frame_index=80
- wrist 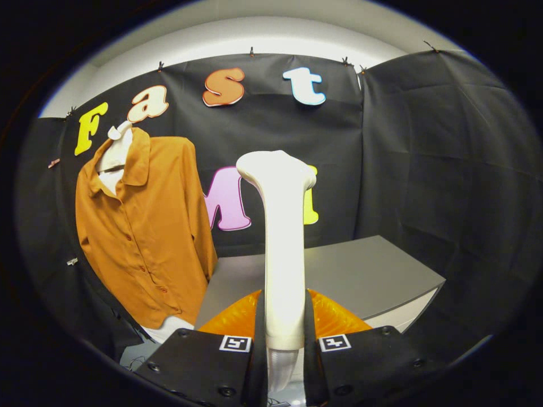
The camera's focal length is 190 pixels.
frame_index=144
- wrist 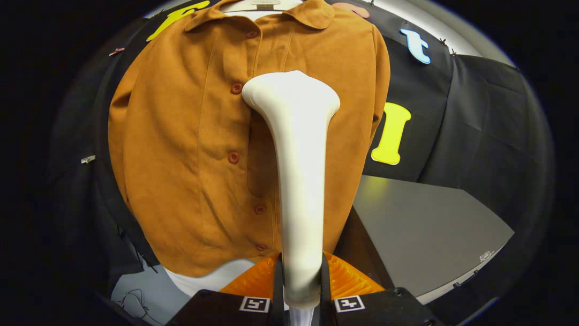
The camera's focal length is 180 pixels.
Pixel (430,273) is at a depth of 0.10 meters.
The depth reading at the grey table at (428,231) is 0.17 meters.
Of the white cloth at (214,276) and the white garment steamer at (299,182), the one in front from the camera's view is the white garment steamer.
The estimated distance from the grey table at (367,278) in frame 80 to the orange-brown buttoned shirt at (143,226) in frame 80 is 0.52 meters.
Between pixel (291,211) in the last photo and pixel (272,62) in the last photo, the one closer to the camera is pixel (291,211) in the last photo.
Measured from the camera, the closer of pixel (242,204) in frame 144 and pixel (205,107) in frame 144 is pixel (205,107) in frame 144.
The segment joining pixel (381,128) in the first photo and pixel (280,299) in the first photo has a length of 0.98 meters.
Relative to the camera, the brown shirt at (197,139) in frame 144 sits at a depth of 0.21 meters.
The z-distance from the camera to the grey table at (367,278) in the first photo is 0.34 meters.
